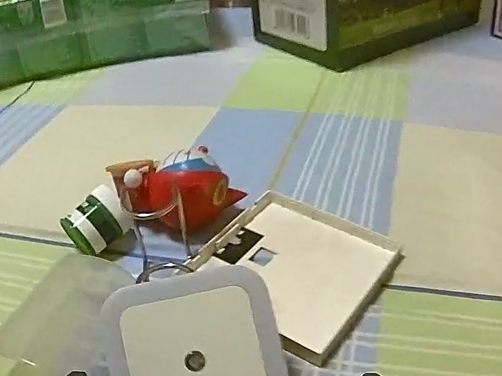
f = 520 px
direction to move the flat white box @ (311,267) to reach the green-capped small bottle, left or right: left
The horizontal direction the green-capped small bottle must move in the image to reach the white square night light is right.
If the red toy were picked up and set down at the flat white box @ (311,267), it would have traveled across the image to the right.
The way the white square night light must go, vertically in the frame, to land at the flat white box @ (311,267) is up.
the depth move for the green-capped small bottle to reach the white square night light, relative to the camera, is closer
